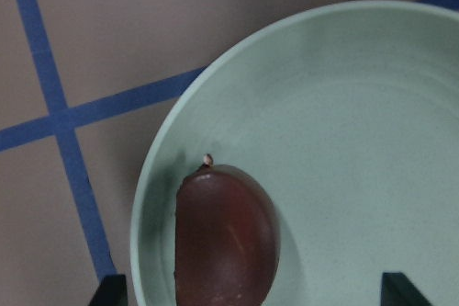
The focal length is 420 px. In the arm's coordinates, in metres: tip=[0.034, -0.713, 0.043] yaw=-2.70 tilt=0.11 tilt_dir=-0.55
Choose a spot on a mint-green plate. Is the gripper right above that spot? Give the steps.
Mint-green plate: pixel (363, 109)
Going straight down, the gripper lands at: (251, 284)
Gap right in the picture ≈ 0.052 m
Gap up in the picture ≈ 0.067 m
Picture right, in the arm's axes = (cos(yaw), sin(yaw)) = (cos(-2.70), sin(-2.70)) = (-0.904, -0.427)
Picture up, in the arm's axes = (-sin(yaw), cos(yaw)) = (0.427, -0.904)
Move = gap right · picture right + gap up · picture up = 0.052 · (-0.904, -0.427) + 0.067 · (0.427, -0.904) = (-0.018, -0.083) m
Target = tip + move = (0.034, -0.713) + (-0.018, -0.083) = (0.016, -0.796) m
Distance to move = √((-0.018)² + (-0.083)²) = 0.085 m
Lined up (within 0.02 m)? 0.085 ≥ 0.02, so no
